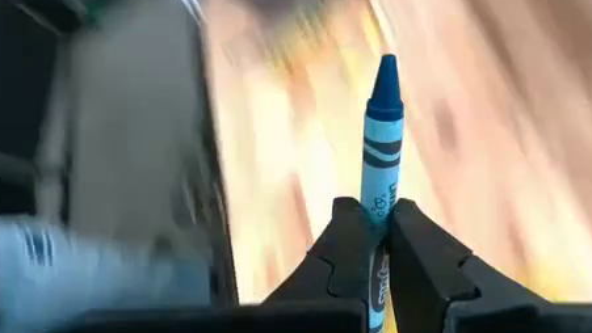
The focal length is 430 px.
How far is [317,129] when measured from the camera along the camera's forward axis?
17.66 inches

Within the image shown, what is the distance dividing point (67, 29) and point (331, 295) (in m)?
0.826

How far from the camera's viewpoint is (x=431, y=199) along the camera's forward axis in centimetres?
36.1

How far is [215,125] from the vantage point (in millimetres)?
528

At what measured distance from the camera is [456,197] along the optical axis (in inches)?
13.81

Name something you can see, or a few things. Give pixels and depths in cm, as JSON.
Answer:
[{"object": "blue crayon", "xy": [380, 160], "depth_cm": 9.0}]

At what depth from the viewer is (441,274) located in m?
0.065

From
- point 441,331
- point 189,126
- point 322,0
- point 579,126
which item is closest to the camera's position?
point 441,331

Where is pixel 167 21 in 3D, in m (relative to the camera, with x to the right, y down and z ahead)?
(-0.190, -0.217, 0.649)

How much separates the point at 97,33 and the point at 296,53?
1.401 feet

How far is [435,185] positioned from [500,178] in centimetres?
5.5

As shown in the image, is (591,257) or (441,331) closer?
(441,331)

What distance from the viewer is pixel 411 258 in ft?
0.245

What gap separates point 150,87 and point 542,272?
1.767 ft

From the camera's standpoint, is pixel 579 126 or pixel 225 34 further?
pixel 225 34

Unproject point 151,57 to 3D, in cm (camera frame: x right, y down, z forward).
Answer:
(-21.0, -16.2, 64.3)

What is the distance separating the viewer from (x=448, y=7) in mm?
406

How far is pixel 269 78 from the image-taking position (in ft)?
1.658
